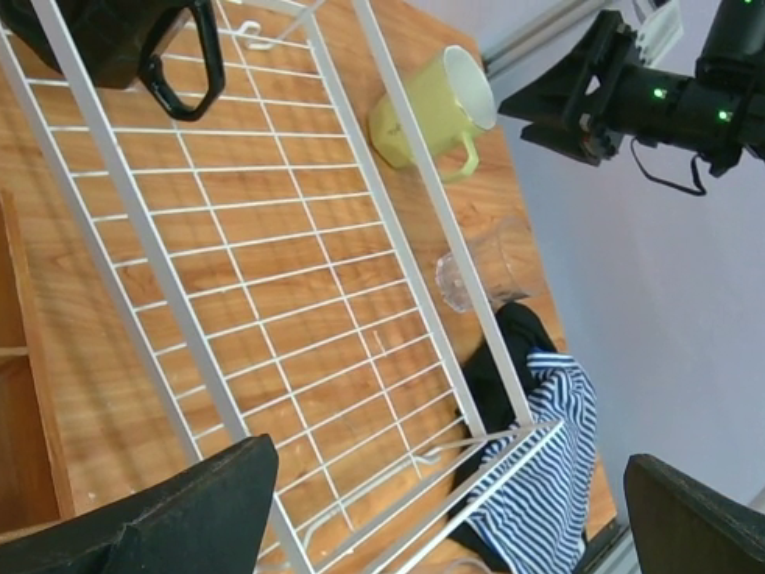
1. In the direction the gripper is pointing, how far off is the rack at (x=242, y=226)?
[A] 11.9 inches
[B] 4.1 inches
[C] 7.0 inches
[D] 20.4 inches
A
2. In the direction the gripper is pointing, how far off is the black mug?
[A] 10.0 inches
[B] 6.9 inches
A
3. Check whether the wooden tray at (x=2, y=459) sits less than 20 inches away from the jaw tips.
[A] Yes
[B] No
A
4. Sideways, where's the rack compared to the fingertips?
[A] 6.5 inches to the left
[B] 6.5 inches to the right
A
